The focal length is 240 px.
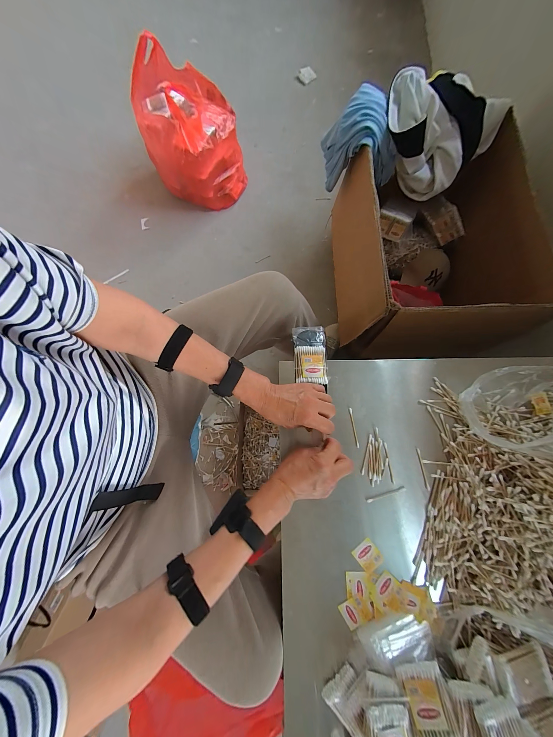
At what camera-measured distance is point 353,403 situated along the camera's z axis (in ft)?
1.490

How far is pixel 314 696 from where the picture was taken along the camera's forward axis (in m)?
0.374

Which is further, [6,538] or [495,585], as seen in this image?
[495,585]

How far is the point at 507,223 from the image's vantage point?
0.761 m

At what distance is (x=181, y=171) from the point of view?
0.942 m

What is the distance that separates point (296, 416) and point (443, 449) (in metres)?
0.288

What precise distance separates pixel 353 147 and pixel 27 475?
0.955 meters

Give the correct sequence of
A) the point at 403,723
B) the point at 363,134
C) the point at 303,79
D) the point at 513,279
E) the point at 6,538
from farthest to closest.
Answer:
the point at 303,79
the point at 513,279
the point at 363,134
the point at 403,723
the point at 6,538

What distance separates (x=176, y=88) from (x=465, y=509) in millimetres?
1534

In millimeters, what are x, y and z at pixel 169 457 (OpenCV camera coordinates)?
(-179, 149, 401)

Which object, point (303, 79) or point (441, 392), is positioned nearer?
point (441, 392)

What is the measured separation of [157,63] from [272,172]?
52.0 centimetres

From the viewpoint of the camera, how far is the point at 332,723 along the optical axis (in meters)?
0.366

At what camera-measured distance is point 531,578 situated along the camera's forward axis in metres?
0.350

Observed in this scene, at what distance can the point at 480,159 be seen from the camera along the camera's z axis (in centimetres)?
72.2

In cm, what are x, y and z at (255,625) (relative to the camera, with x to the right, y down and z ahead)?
(-3.2, 39.0, 36.2)

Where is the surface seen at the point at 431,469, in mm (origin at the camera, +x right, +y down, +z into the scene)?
(278, 181, 428)

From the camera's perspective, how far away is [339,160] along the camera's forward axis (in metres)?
0.733

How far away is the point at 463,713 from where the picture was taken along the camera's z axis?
317 mm

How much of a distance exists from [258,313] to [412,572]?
0.523 m

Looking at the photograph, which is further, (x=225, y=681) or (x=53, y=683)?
(x=225, y=681)

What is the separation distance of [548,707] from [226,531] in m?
0.491

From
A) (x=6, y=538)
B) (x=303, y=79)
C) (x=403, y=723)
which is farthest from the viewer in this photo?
(x=303, y=79)
